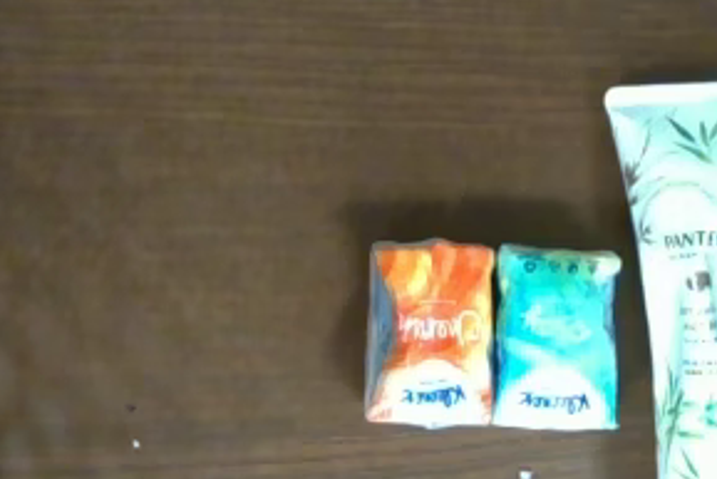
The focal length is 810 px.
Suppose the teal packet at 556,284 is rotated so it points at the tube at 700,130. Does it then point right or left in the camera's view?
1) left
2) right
2)

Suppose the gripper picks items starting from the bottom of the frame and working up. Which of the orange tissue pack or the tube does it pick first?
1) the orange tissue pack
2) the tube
1)

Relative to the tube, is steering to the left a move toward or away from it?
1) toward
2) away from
2)

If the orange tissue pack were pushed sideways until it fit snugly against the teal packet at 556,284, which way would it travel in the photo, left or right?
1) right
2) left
1)

